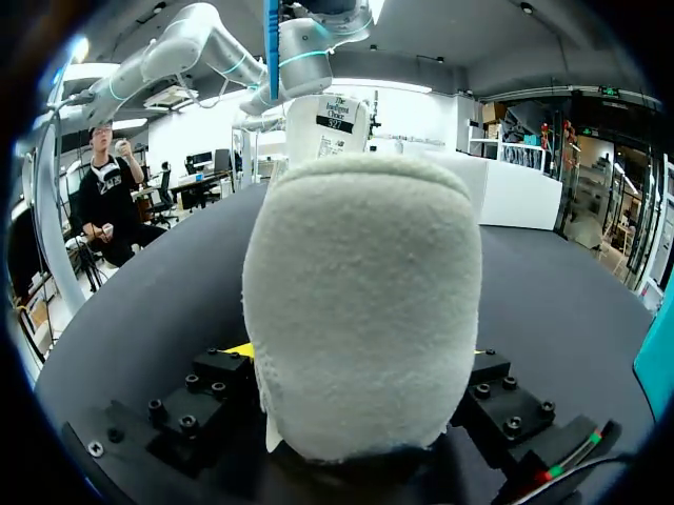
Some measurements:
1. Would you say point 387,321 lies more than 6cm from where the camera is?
no
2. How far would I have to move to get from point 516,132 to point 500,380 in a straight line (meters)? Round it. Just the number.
4.04
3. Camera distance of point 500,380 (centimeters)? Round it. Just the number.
6
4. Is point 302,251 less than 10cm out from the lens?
yes
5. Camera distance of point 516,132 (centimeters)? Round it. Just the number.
237
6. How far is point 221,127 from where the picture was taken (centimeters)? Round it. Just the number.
362
